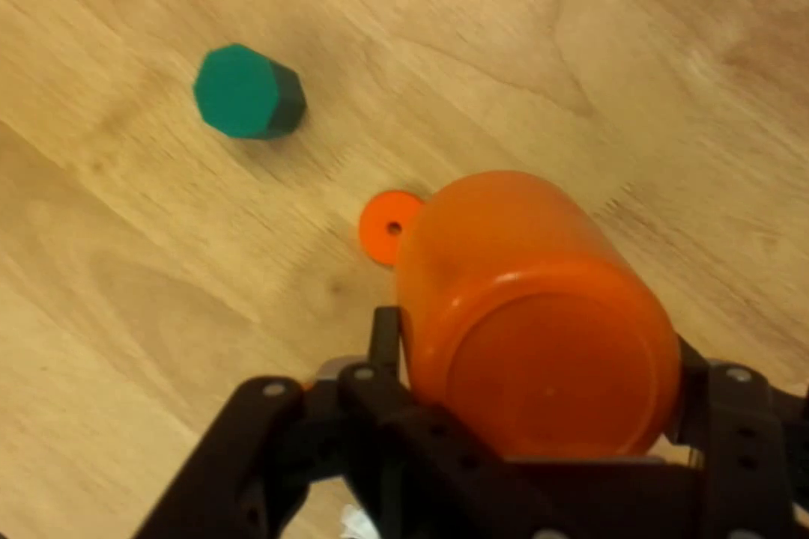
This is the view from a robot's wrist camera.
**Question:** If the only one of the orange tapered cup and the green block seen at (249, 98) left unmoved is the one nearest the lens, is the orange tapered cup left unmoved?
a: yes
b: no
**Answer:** a

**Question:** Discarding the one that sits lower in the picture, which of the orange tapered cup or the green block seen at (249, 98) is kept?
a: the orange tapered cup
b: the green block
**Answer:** b

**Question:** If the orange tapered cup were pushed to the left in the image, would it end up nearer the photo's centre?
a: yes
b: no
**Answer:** a

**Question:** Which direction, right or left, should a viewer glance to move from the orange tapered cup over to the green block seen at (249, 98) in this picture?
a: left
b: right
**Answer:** a

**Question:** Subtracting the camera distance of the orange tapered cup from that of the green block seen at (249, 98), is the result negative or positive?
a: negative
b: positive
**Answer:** b

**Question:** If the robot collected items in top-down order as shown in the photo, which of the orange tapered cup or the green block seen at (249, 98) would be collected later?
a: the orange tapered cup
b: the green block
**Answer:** a

